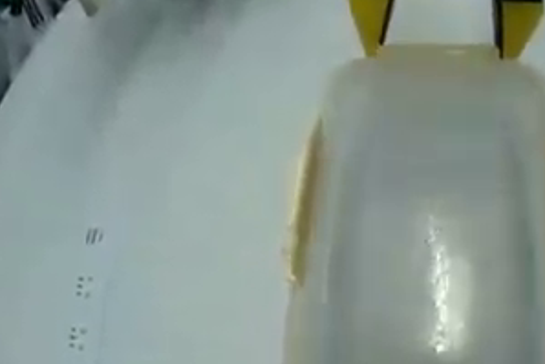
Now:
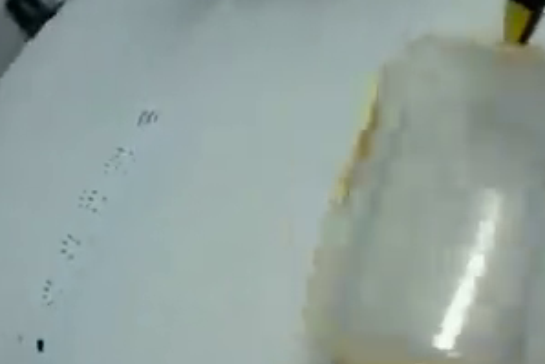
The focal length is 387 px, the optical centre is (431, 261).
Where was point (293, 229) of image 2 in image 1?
[270, 305]
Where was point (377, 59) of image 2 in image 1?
[293, 94]
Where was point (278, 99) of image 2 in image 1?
[210, 173]
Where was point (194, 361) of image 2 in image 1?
out of view
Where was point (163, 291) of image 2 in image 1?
out of view
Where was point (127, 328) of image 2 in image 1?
out of view
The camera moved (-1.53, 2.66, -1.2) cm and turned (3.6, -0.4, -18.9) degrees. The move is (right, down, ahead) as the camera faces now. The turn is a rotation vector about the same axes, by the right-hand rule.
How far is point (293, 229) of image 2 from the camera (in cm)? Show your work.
In image 1: (270, 305)
Lens distortion: too large to triangulate
Estimated depth ~ 22.5 cm
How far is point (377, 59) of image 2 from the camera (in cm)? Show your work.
In image 1: (293, 94)
Lens distortion: too large to triangulate
Estimated depth ~ 28.0 cm
